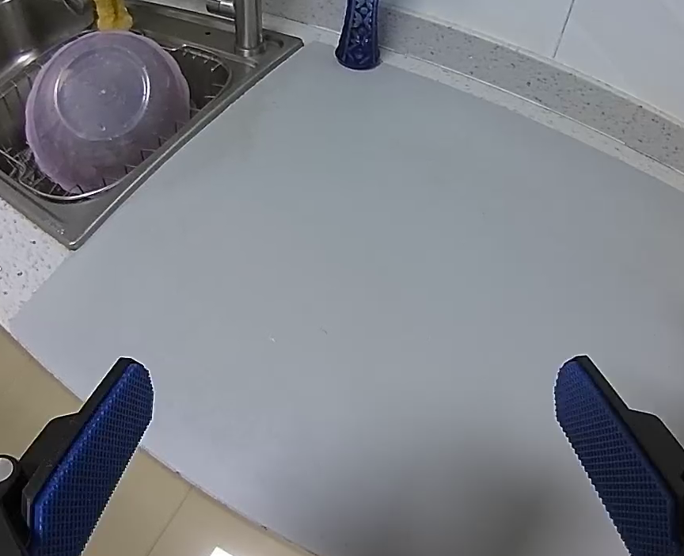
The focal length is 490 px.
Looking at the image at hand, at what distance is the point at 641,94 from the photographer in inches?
18.39

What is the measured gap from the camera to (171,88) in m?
0.498

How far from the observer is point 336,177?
45.0 centimetres

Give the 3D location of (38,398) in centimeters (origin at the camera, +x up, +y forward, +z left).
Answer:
(-34.3, 110.1, 81.3)

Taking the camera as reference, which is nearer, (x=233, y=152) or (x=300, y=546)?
(x=300, y=546)

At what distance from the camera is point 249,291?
1.230 ft

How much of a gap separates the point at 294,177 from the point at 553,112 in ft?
1.106

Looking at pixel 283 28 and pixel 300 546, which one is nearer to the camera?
pixel 300 546

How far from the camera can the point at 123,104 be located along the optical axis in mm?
452

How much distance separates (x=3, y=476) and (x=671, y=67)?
0.621 meters

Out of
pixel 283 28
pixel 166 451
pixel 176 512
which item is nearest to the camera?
pixel 166 451

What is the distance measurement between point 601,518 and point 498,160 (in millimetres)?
358

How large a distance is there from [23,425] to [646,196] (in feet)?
4.642

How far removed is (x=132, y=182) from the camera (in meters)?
0.424

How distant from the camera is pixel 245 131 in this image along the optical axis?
478 millimetres

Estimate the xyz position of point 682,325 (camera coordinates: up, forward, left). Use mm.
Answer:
(-53, 378, -319)

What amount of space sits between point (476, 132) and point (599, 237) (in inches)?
6.94

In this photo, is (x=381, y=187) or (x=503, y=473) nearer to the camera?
(x=503, y=473)

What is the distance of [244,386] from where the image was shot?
0.332m

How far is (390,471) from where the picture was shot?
0.306 m

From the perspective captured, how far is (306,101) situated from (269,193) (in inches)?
5.73

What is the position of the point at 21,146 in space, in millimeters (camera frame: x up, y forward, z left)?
(146, 477, 386)

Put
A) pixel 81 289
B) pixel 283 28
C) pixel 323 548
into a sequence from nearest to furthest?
pixel 323 548, pixel 81 289, pixel 283 28
